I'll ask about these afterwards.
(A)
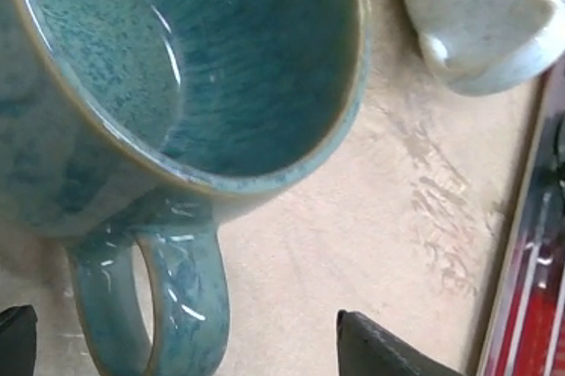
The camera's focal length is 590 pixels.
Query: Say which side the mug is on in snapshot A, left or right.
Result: left
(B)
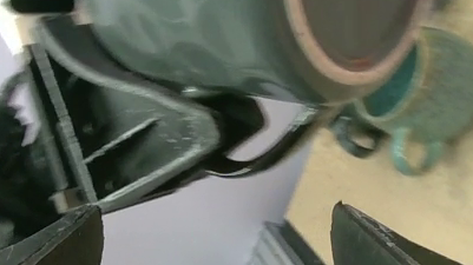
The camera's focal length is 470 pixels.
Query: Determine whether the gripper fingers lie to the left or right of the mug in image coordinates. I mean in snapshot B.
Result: left
